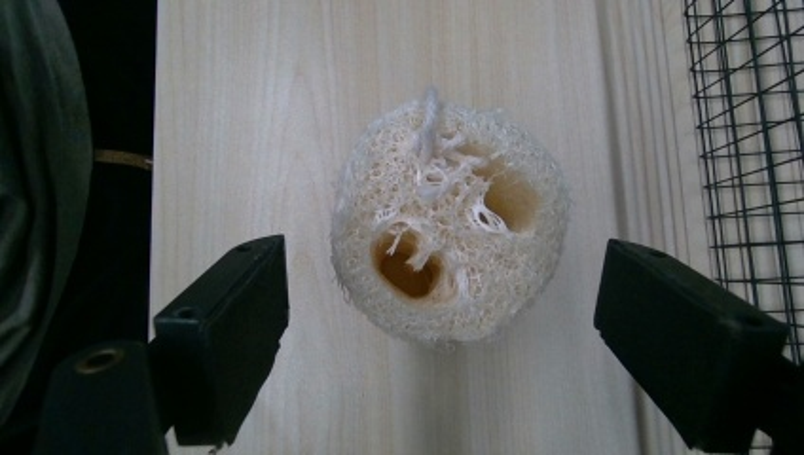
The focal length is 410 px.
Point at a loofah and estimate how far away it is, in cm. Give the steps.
Pixel: (454, 200)
Endpoints: (405, 337), (488, 113)
Span in pixels = √((488 - 405)² + (337 - 113)²) = 239 px
Physical span ≈ 5.7 cm
Distance from the camera = focal length × physical span / span in pixels = 410 × 5.7 / 239 = 9.8 cm
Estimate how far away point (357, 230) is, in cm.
9.8
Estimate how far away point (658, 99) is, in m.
0.183
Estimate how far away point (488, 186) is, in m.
0.100
